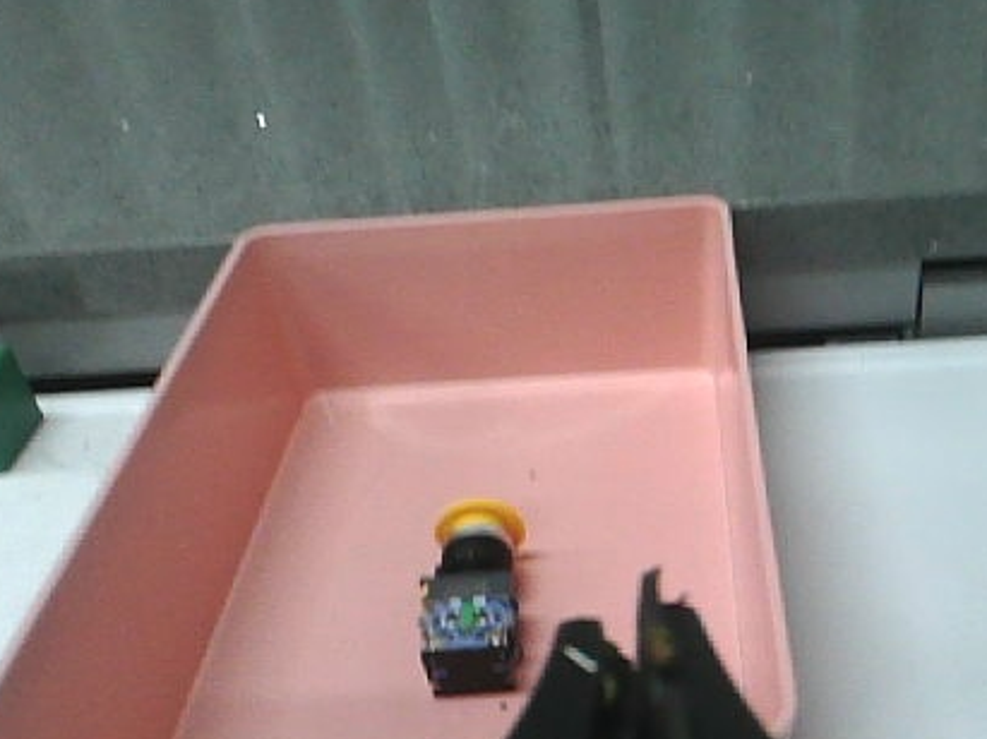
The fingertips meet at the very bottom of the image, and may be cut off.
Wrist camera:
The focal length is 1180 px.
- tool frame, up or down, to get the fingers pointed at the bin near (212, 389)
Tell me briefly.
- It's down in the gripper's frame.
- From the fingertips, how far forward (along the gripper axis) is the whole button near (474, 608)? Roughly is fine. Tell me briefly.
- The whole button near (474, 608): 30 centimeters.
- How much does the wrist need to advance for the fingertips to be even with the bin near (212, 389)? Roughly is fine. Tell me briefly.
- I'd say 39 centimeters.
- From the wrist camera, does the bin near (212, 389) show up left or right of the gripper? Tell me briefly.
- Left.
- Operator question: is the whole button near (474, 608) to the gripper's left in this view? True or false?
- true
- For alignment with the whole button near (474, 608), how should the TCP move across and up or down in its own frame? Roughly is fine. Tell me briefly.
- The gripper should go 6 centimeters left and 17 centimeters down.
